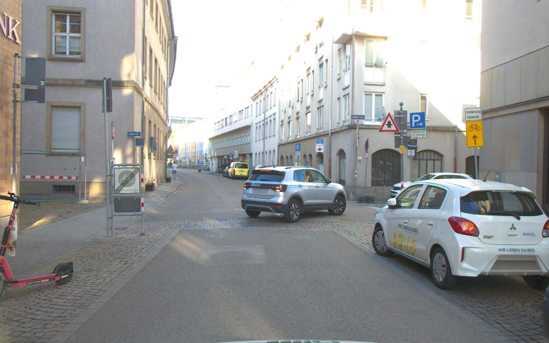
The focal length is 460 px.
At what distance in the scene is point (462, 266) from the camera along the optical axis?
607cm

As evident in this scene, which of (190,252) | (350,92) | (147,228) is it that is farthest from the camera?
(350,92)

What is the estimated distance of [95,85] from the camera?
21622 millimetres

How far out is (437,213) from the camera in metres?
6.73

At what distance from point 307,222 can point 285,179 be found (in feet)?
4.44

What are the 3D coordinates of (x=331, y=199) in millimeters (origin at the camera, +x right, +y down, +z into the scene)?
(1711, 937, 15013)

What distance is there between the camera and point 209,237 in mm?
10269

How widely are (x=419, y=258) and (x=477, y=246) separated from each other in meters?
1.40

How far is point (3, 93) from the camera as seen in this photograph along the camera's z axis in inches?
383

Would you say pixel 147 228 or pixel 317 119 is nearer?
pixel 147 228

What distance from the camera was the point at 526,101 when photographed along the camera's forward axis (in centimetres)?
1000

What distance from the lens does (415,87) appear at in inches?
937

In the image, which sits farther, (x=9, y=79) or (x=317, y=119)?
(x=317, y=119)

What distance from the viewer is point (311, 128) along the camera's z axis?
105ft

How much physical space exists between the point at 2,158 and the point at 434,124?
788 inches

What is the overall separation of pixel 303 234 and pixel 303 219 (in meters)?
3.00

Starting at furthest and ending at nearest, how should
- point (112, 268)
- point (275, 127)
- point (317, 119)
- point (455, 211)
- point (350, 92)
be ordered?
point (275, 127) → point (317, 119) → point (350, 92) → point (112, 268) → point (455, 211)

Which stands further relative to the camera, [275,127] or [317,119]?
[275,127]

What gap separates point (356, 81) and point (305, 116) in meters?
10.6

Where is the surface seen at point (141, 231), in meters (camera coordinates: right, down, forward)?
(-3.40, 1.49, 11.39)

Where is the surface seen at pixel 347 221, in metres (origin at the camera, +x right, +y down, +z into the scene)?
(2.06, 1.51, 13.83)

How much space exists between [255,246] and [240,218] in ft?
15.9

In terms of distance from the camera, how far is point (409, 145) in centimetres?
2352
